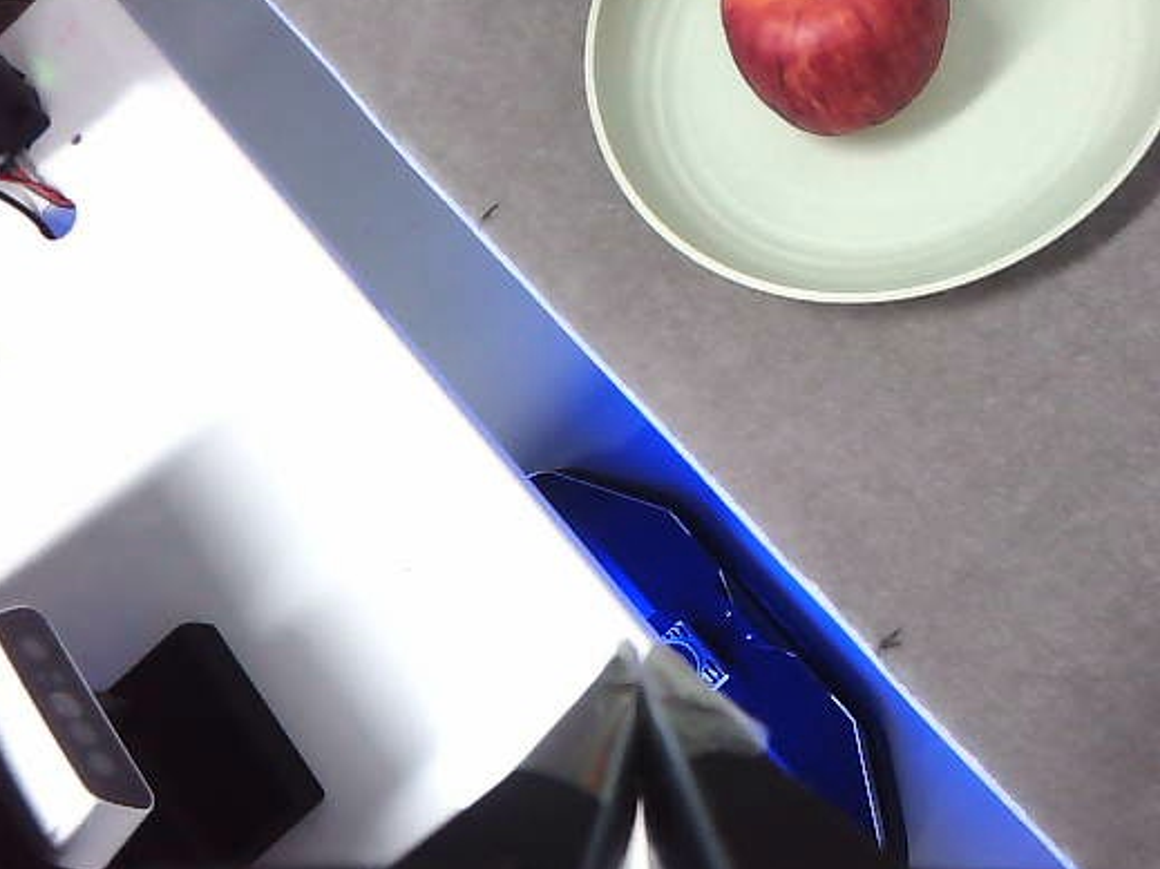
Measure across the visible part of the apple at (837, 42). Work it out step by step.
True span ≈ 6.7 cm
Edges: (727, 42), (944, 42)
Apparent span = 944 - 727 = 217 px
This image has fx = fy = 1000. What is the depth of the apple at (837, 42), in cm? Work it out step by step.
Distance = focal length * true span / apparent span = 1000 * 6.7 / 217 = 30.9 cm
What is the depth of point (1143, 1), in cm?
32.8
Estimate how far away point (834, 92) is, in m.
0.317
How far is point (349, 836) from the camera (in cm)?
36.5
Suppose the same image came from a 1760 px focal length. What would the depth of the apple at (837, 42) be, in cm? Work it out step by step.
Distance = focal length * true span / apparent span = 1760 * 6.7 / 217 = 54.3 cm
